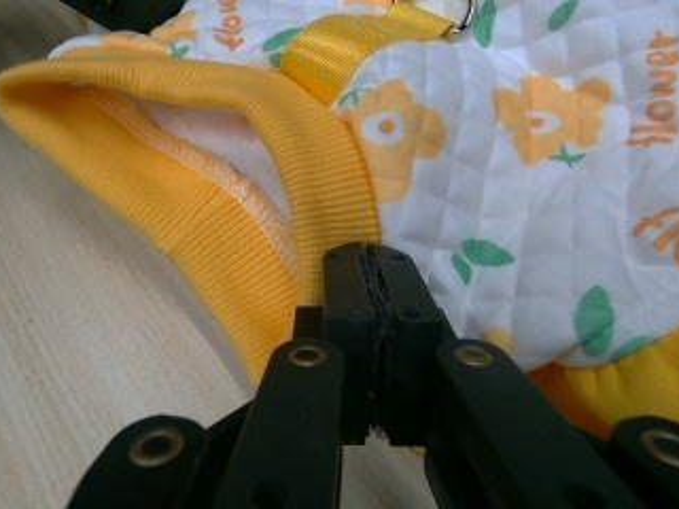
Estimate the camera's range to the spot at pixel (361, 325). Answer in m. Around 0.072 m.
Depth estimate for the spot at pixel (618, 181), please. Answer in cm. The depth is 10.8 cm.
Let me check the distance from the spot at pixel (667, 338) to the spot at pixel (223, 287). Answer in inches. Approximately 3.4 in.
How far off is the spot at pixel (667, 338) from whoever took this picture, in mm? I'd say 90 mm.
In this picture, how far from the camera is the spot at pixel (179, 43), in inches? About 5.0 in from the camera.
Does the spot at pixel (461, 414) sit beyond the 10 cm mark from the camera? No
